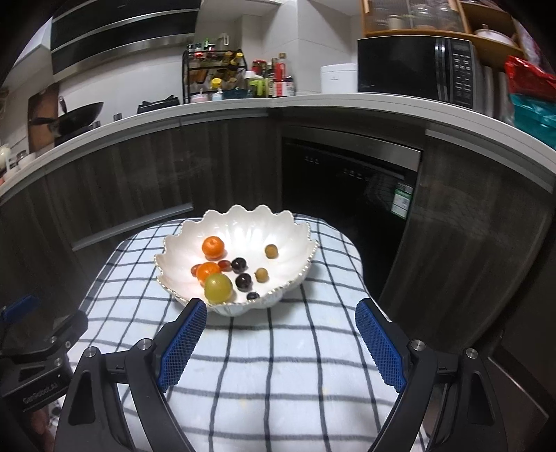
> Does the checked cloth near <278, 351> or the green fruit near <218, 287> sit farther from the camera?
green fruit
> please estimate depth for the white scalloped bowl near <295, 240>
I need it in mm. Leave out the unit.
411
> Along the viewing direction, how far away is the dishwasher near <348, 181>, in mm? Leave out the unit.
608
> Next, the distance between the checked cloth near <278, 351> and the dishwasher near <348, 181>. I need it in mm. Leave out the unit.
519
